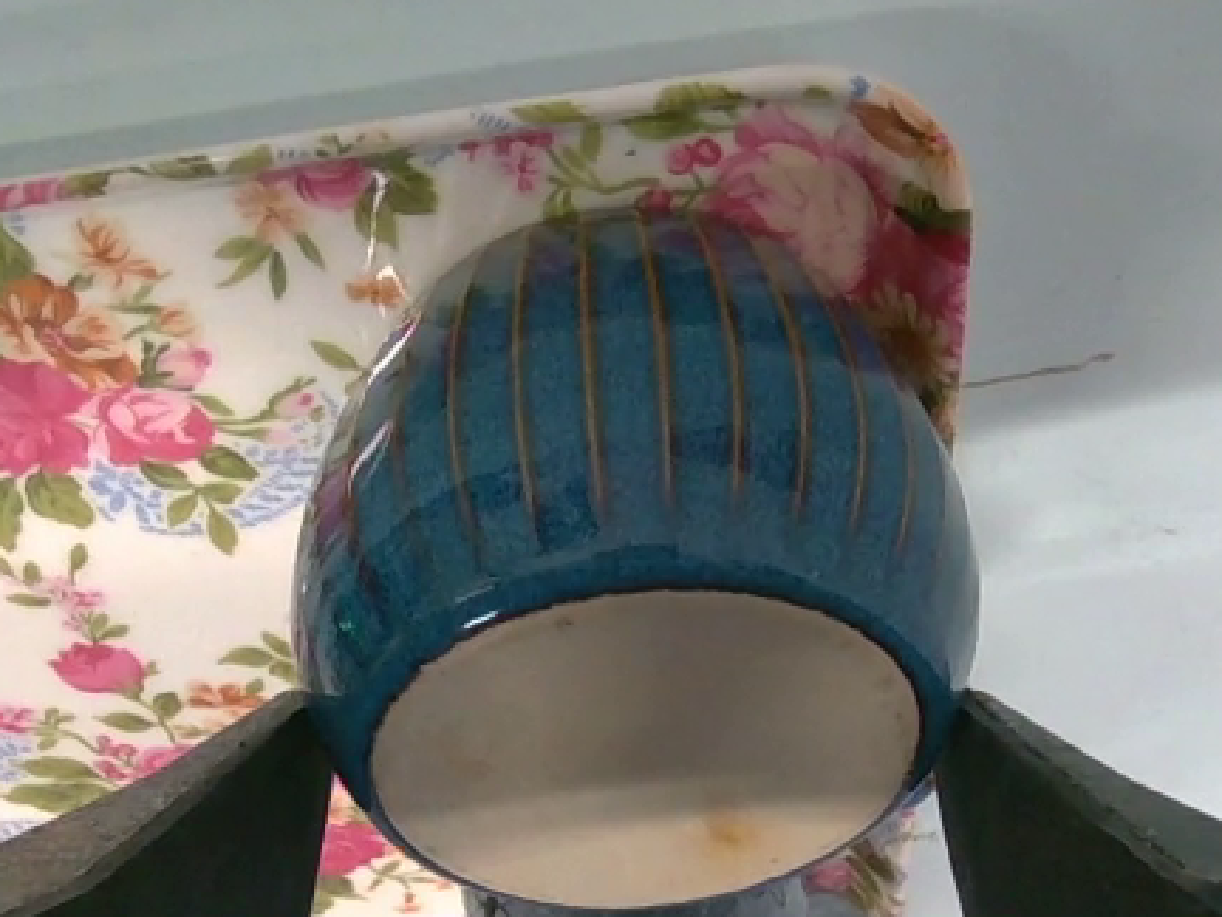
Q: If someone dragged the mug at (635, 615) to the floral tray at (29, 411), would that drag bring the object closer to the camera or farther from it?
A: farther
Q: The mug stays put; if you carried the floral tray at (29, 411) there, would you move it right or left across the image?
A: right
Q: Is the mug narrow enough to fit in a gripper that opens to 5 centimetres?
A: no
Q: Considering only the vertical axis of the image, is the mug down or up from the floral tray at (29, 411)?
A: down
